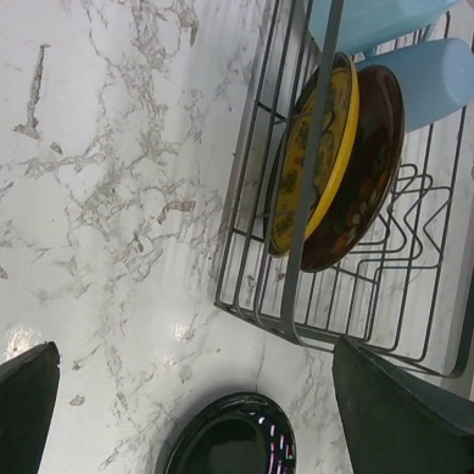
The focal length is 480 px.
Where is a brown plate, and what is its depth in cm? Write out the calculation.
Pixel: (369, 177)
Endpoints: (333, 264), (393, 73)
Span in pixels = √((393 − 333)² + (264 − 73)²) = 200 px
True span ≈ 13.3 cm
Distance = focal length × true span / span in pixels = 480 × 13.3 / 200 = 31.9 cm
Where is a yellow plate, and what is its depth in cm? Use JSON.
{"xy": [340, 121], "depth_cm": 28.7}
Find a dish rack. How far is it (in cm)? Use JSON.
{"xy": [378, 297], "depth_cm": 54.6}
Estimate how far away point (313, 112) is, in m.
0.30
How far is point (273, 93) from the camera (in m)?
0.43
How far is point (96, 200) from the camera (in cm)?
33.6
